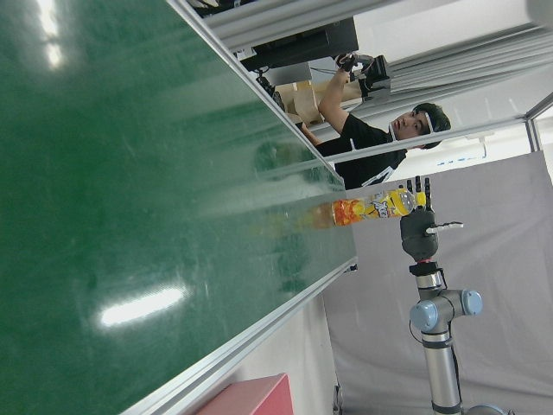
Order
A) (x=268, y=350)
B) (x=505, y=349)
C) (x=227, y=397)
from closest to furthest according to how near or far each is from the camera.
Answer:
(x=227, y=397) < (x=268, y=350) < (x=505, y=349)

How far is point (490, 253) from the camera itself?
143.9 cm

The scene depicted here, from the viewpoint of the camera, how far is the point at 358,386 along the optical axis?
1.58 meters

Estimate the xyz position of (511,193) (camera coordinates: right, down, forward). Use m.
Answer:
(0.844, -0.051, 1.442)

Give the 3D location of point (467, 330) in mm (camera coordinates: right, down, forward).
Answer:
(681, 445, 1435)

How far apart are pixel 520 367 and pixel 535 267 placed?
35.4cm

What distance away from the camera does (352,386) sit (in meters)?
1.58

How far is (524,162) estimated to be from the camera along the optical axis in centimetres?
143.7

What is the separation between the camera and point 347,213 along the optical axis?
3.549ft

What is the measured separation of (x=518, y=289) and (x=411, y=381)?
1.710 feet

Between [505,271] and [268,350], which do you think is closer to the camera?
[268,350]

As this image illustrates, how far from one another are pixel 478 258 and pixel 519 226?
181 millimetres

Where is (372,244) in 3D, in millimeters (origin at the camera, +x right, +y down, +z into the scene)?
(376, 147, 1583)

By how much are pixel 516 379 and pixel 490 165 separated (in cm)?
76.2

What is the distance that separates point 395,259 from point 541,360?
589 mm

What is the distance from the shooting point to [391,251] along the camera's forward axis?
155.6cm

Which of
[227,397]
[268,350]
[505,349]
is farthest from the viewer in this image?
[505,349]

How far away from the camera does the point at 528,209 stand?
1.42 meters

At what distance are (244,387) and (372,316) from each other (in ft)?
3.16

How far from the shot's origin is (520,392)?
4.534 ft

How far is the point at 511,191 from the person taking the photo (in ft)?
4.73

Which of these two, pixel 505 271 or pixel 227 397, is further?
pixel 505 271
